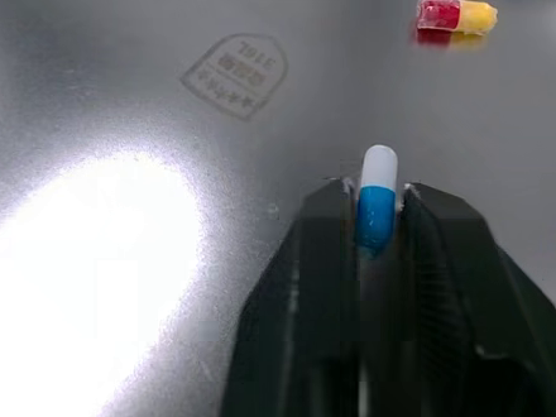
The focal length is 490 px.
Input: Could you tell me how long the blue-white capsule at <375, 186> is in the real world?
Output: Roughly 0.023 meters.
Input: Of the blue-white capsule at <375, 186> and the red-yellow capsule at <458, 17>, which sits deeper in the scene?
Output: The red-yellow capsule.
